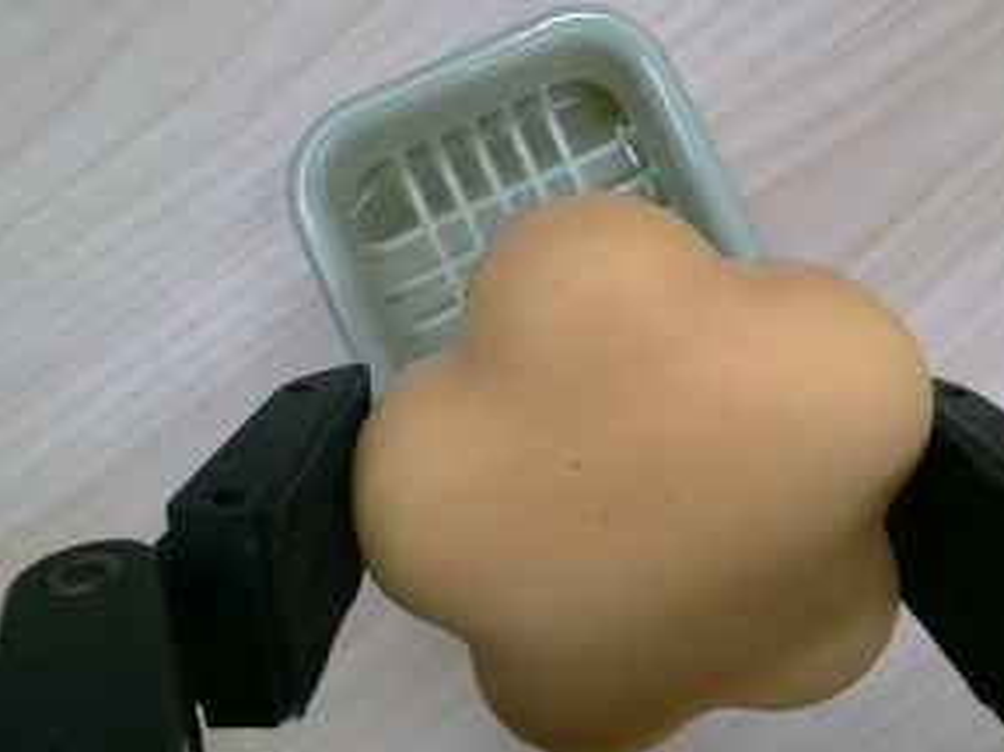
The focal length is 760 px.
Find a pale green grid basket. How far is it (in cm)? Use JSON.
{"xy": [334, 166], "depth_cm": 15.8}
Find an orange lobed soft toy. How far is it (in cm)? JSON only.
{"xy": [638, 473], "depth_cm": 7.7}
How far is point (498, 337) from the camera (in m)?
0.077
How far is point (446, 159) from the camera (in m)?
0.169
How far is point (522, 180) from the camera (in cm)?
17.4
